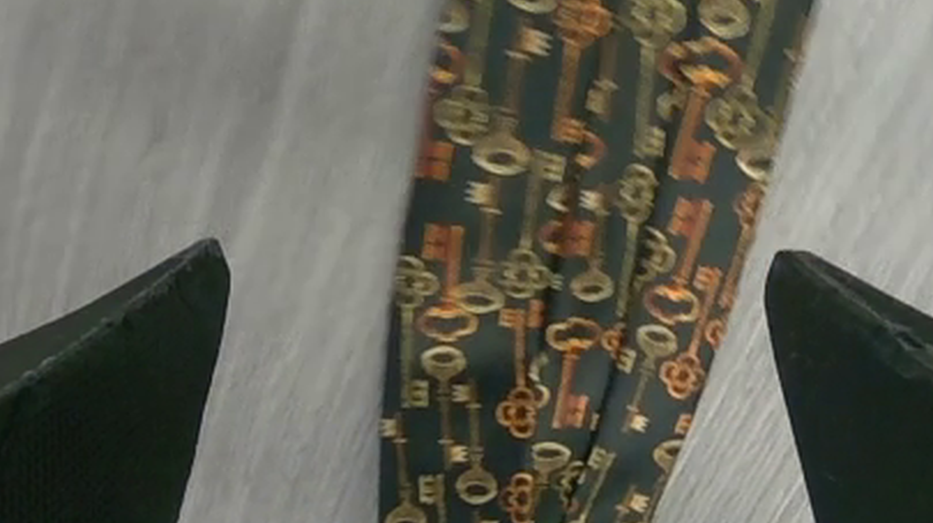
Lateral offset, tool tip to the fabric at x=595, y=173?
Right: 1.8 cm.
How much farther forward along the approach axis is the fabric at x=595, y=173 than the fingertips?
Approximately 3.8 cm.
